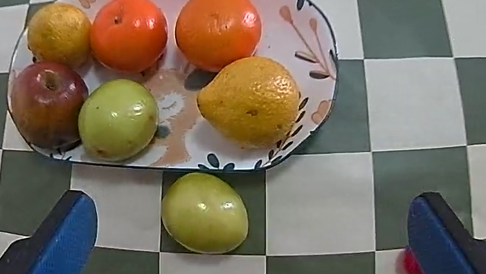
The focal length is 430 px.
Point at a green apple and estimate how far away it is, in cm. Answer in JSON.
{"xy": [205, 216], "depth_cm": 26.0}
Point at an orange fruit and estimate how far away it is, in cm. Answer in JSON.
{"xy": [220, 22], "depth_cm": 29.8}
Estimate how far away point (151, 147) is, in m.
0.311
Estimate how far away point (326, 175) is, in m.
0.307
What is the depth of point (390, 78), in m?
0.328
